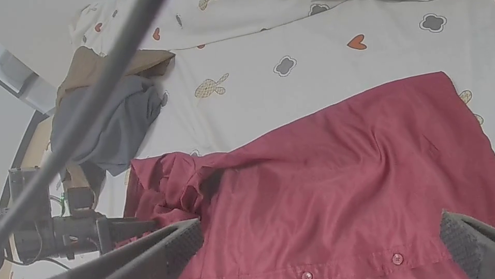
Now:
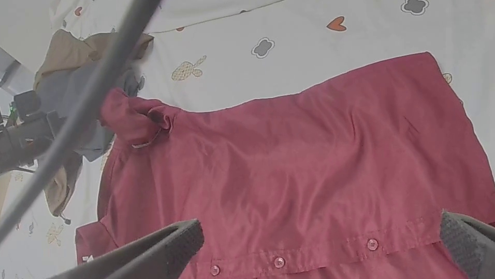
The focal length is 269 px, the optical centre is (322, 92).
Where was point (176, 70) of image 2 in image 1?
[199, 87]
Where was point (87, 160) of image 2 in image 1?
[111, 175]
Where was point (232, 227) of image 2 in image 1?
[260, 243]
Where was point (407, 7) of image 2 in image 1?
[426, 24]
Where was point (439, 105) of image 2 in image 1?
[460, 123]
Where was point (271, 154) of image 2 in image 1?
[297, 171]
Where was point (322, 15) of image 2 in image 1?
[342, 34]
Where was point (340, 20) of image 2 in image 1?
[360, 38]
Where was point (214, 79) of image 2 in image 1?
[237, 97]
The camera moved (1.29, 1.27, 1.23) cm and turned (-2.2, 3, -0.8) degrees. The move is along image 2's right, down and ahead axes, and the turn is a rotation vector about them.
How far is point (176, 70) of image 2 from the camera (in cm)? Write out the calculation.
In image 1: (199, 87)
Lens distortion: too large to triangulate
Estimated depth ≈ 54.4 cm
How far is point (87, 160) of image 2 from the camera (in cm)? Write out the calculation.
In image 1: (111, 175)
Lens distortion: too large to triangulate
Estimated depth ≈ 48.1 cm
